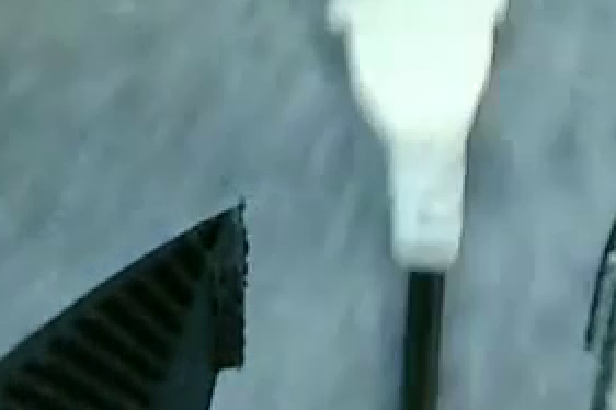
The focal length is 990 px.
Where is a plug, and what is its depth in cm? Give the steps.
Position in the image: (417, 29)
Endpoints: (347, 52), (487, 79)
Apparent size = √((487 - 347)² + (79 - 52)²) = 143 px
Real size ≈ 2.1 cm
Depth = focal length · real size / apparent size = 990 · 2.1 / 143 = 14.5 cm
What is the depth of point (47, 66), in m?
0.166
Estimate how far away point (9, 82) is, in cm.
16.8
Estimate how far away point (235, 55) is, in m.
0.158
